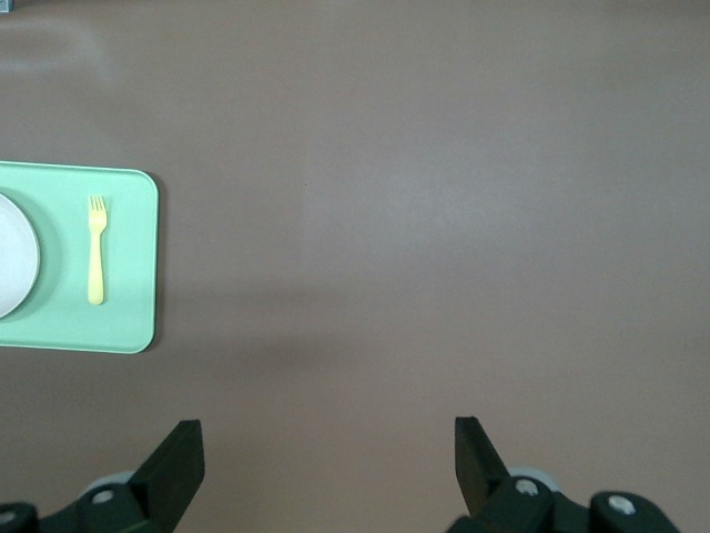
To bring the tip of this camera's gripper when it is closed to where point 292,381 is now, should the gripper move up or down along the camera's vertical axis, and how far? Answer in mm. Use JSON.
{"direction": "down", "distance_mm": 107}

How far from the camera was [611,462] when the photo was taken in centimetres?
64.0

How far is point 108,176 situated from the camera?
2.005 feet

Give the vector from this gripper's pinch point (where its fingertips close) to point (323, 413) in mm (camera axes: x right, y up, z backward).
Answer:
(-40, -156, -473)

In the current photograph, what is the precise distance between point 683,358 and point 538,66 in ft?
1.565

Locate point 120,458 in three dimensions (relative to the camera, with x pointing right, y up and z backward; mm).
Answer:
(-359, -287, -643)

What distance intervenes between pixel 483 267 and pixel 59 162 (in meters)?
0.630

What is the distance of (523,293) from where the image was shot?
62.4 cm

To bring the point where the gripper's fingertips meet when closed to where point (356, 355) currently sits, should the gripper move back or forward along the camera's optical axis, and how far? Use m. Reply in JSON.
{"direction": "forward", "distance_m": 0.467}

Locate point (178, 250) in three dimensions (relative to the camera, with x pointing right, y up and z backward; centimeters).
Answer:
(-26.1, 2.6, -62.2)

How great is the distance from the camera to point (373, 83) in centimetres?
60.4

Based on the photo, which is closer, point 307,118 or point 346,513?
point 307,118

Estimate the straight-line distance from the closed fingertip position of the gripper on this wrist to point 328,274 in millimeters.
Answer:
463

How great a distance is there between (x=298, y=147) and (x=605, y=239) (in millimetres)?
461

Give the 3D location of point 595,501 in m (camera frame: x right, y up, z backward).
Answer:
(0.055, -0.054, -0.098)

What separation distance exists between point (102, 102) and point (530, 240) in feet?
2.115

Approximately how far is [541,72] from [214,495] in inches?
30.90

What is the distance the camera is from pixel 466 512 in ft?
2.119

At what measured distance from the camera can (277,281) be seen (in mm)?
624

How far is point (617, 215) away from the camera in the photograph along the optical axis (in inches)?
24.22

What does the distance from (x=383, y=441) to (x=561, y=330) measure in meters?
0.311

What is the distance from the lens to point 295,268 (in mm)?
623

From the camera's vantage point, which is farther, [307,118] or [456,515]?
[456,515]

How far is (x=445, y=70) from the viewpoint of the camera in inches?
23.71
